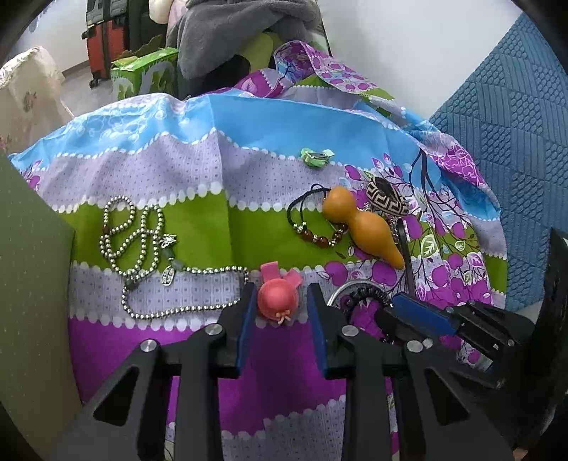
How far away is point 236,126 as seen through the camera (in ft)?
0.550

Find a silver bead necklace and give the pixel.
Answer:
(141, 248)

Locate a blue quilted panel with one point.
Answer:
(507, 134)

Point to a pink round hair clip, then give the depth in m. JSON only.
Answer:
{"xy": [278, 297], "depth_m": 0.119}

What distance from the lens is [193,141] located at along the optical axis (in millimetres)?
136

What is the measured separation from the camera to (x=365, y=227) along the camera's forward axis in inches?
6.01

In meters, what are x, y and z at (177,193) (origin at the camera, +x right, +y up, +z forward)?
(-0.066, 0.026, 0.127)

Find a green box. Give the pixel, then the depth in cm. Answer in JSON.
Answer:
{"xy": [145, 74], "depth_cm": 35.0}

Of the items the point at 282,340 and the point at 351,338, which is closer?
the point at 351,338

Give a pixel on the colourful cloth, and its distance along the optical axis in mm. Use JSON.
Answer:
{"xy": [248, 117], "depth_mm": 176}

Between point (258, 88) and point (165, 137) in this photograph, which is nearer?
point (165, 137)

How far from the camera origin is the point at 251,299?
0.104m

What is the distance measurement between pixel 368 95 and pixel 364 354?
0.395 metres

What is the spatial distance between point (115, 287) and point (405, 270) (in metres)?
0.224

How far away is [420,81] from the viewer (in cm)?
30.9

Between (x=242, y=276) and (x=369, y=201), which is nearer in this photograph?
(x=242, y=276)

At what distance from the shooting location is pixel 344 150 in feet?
0.703

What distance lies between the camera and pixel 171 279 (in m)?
0.114

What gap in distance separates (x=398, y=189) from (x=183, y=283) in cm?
22.1

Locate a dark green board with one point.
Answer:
(32, 283)

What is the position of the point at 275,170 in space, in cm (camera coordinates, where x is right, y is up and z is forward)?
(-0.5, 5.2, 17.3)

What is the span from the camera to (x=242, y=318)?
0.290ft

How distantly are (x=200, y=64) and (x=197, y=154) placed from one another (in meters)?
0.415
